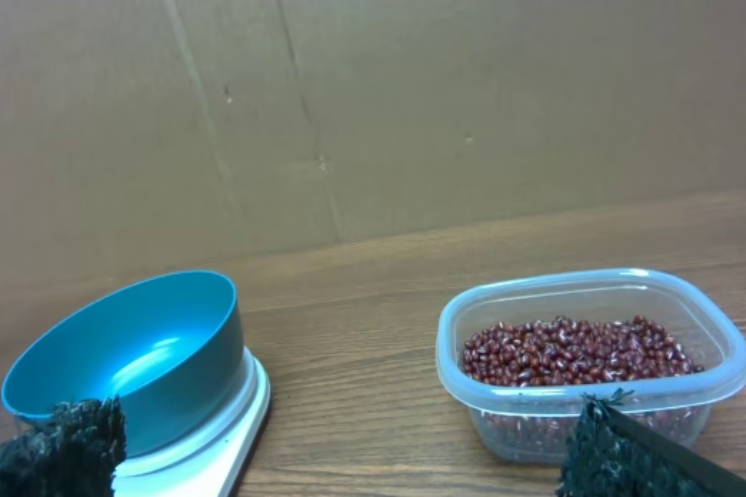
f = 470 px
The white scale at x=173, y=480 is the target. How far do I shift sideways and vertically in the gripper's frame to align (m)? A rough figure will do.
left: 0.12 metres; down: 0.19 metres
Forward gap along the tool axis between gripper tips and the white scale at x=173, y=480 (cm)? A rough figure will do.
roughly 14 centimetres
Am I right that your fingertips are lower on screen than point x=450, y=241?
yes
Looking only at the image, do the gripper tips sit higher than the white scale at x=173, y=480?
yes
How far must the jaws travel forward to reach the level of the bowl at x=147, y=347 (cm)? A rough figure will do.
roughly 27 centimetres
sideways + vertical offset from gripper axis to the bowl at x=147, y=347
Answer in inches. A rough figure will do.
left: 7 inches; down: 7 inches
